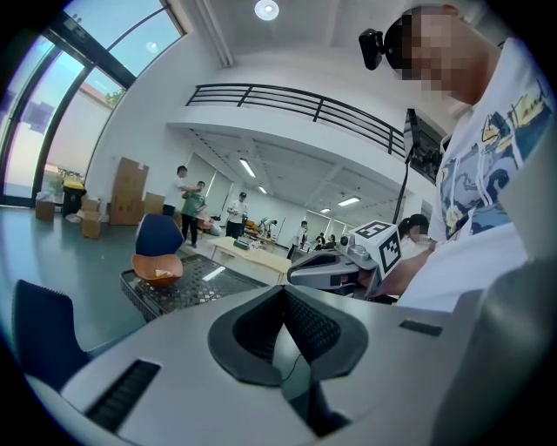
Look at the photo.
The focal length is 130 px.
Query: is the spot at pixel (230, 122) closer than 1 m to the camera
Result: Nope.
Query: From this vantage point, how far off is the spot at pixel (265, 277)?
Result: Roughly 3.03 m.
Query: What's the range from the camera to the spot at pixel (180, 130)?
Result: Roughly 2.52 m.
